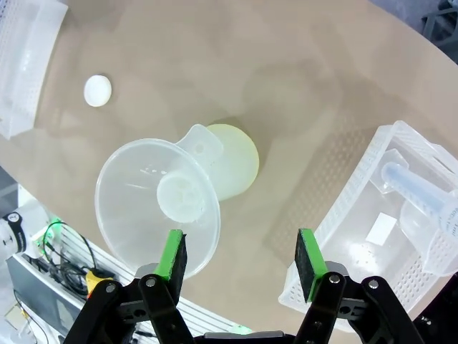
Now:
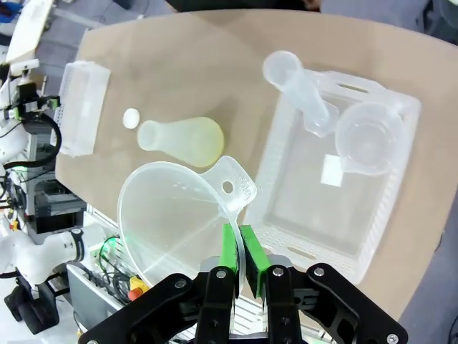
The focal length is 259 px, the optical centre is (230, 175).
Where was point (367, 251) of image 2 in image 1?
hidden
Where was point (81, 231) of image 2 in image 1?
[19, 216]
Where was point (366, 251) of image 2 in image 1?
hidden
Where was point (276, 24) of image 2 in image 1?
[365, 19]
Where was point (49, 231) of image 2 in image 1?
out of view
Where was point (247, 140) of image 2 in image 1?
[291, 173]
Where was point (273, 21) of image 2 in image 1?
[360, 13]
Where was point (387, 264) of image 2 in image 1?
hidden
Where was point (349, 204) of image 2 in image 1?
[384, 262]
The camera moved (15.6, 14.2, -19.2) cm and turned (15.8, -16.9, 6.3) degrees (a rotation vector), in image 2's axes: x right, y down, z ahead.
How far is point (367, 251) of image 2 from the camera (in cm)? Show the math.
In image 1: hidden, so can't triangulate
Estimated depth ~ 34.7 cm
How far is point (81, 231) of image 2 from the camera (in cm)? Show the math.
In image 1: (19, 216)
Lens distortion: too large to triangulate
Estimated depth ~ 85.3 cm
